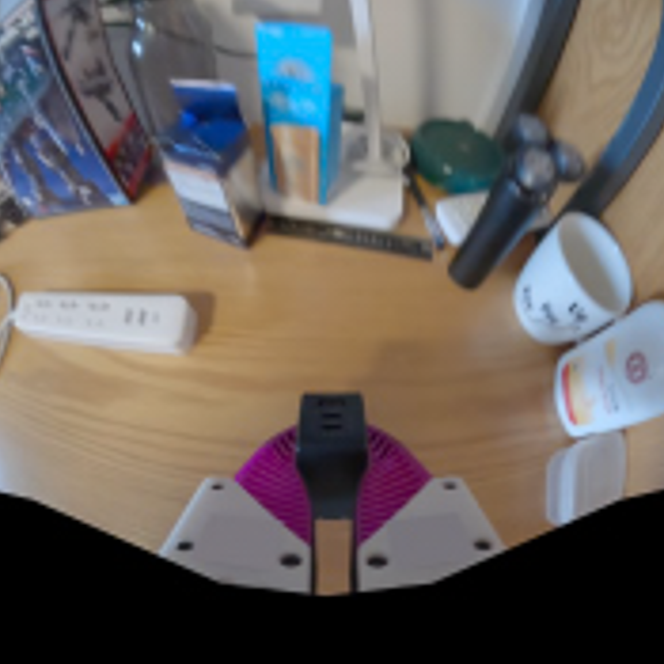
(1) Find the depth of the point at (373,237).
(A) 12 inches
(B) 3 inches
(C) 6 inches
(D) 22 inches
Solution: (A)
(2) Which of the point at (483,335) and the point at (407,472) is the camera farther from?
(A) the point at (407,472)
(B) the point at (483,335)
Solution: (B)
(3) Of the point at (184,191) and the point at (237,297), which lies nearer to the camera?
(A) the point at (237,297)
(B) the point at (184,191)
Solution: (B)
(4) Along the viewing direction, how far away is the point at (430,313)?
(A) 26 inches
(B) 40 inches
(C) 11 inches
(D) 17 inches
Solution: (C)
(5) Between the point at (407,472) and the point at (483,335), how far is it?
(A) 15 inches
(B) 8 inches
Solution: (B)
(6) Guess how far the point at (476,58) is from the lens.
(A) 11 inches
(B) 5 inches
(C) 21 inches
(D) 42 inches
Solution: (A)
